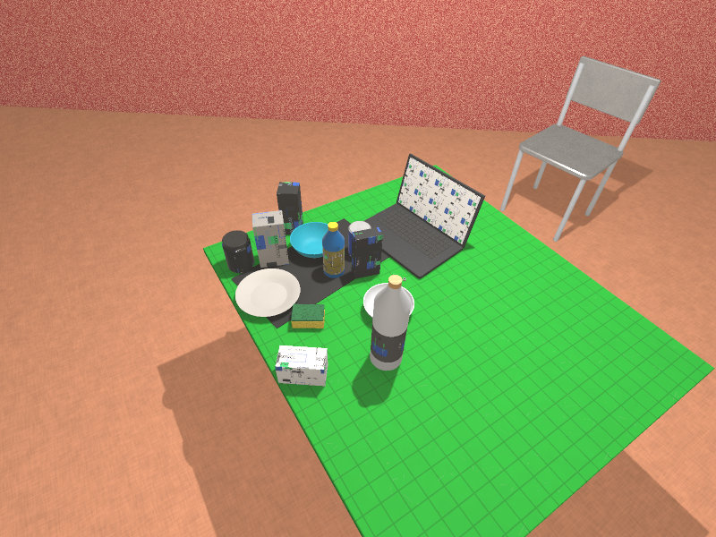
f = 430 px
- Which object, the surface at 162,324 or the sponge at 308,316, has more distance to the camera?
- The surface at 162,324.
- Say which is more distant from the camera: the surface at 422,191 or the bottle at 333,251.
- The surface at 422,191.
- How far off is the sponge at 308,316 from the jar at 238,251 in feet? Don't use digits.
- One foot.
